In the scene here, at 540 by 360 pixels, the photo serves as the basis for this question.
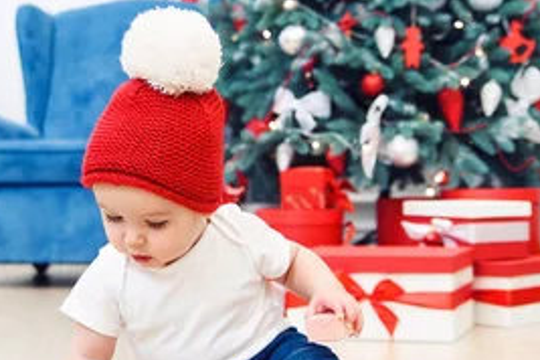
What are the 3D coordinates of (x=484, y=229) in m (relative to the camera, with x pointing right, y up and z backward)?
(0.49, -0.11, -2.50)

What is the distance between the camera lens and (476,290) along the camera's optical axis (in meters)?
2.48

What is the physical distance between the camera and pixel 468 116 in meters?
3.02

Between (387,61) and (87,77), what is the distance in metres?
1.27

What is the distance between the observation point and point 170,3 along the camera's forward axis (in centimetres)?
379

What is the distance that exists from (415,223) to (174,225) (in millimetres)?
1459

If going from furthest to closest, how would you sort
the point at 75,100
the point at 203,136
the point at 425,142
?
the point at 75,100 → the point at 425,142 → the point at 203,136

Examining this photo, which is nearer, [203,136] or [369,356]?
[203,136]

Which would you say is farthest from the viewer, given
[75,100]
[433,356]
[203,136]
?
[75,100]

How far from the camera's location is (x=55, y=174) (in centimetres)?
332

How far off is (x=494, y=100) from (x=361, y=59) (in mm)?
374

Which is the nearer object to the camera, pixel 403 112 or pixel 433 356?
pixel 433 356

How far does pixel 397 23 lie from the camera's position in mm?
2908

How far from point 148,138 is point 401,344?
3.88 feet

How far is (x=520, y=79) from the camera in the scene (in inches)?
118

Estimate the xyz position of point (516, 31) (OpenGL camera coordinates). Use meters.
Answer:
(0.68, 0.41, -2.98)

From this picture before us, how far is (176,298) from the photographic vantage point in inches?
51.0

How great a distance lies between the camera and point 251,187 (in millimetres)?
3790

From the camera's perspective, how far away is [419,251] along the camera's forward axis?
2.29 m

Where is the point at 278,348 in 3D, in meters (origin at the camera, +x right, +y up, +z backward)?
(0.01, -0.21, -1.36)

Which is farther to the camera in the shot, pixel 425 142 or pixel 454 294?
pixel 425 142

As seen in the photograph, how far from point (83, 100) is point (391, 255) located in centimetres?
177

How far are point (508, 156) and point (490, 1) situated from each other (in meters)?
0.46
